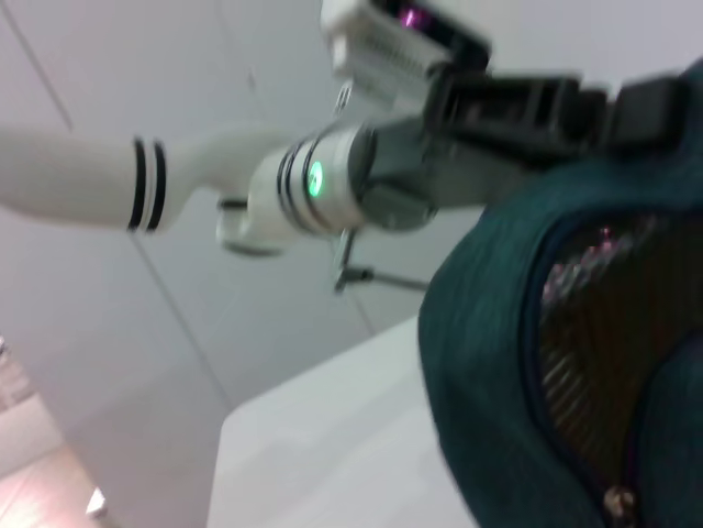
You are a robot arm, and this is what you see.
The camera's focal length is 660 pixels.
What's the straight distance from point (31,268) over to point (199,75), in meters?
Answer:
~0.58 m.
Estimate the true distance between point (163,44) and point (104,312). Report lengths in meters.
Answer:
~0.63 m.
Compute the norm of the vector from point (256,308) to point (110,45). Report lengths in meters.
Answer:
~0.69 m.
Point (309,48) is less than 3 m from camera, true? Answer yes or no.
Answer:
Yes.
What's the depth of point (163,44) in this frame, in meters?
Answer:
~1.54 m.
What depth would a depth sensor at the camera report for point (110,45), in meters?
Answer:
~1.52 m.
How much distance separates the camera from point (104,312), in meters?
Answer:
~1.54 m.
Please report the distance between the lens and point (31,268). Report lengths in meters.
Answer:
~1.49 m.
